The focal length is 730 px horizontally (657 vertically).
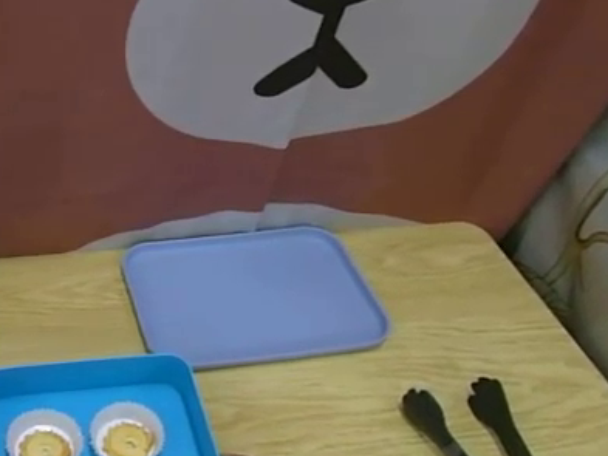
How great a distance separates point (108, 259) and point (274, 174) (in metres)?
0.20

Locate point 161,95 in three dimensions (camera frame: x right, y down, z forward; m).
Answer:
(-0.115, -0.124, 0.614)

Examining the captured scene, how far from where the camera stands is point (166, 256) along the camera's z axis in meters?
0.76

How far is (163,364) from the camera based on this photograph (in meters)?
0.64

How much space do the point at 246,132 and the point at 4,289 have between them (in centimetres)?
30.4

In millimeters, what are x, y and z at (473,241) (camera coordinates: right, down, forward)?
(173, 17, 896)

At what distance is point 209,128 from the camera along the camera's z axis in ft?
2.19

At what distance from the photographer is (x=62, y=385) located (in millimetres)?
591

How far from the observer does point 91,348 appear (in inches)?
26.13

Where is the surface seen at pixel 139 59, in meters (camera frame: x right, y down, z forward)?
(-0.126, -0.150, 0.575)

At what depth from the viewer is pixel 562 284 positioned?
87.3 centimetres

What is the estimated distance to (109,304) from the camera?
2.348ft

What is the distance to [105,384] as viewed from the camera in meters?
0.61

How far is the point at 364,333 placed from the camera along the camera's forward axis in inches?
30.17
